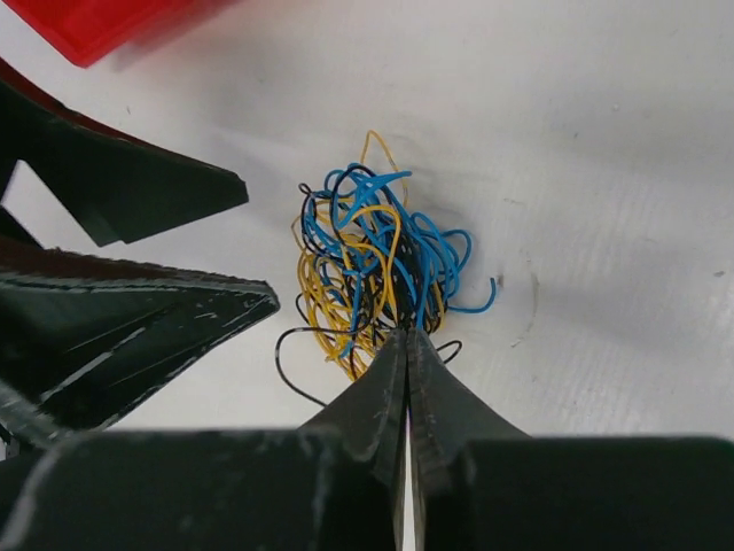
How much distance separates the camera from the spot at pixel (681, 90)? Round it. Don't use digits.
Seven inches
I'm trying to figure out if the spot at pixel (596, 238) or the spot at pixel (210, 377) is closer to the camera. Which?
The spot at pixel (596, 238)
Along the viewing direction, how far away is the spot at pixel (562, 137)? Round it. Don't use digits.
Eight inches
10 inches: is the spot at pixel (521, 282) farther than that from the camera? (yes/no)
No
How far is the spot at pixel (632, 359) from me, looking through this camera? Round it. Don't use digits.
Eight inches
